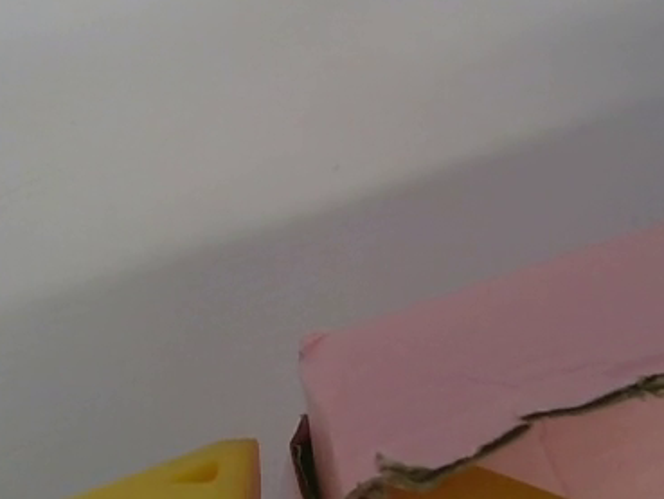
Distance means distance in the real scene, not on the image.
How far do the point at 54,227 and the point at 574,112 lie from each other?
0.170m

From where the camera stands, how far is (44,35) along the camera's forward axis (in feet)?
0.748

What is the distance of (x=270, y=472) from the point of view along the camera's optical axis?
185 mm

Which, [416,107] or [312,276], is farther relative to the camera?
[416,107]

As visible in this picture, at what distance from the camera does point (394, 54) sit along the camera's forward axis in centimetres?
23.9

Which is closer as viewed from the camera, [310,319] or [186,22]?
[310,319]

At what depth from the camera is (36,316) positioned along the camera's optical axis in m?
0.193

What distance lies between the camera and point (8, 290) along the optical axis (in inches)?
7.68

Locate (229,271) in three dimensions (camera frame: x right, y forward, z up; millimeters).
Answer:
(-30, 204, -6)

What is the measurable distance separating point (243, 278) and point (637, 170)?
13.1 centimetres

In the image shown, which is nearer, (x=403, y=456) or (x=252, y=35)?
(x=403, y=456)

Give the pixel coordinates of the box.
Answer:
[612,341]

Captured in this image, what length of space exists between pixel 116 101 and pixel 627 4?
0.184m

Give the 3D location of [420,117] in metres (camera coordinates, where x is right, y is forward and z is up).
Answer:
(0.028, 0.230, 0.043)

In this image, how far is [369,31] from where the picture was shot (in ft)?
0.793

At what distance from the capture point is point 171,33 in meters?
0.233

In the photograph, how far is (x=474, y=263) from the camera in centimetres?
21.3

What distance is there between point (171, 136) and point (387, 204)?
71mm
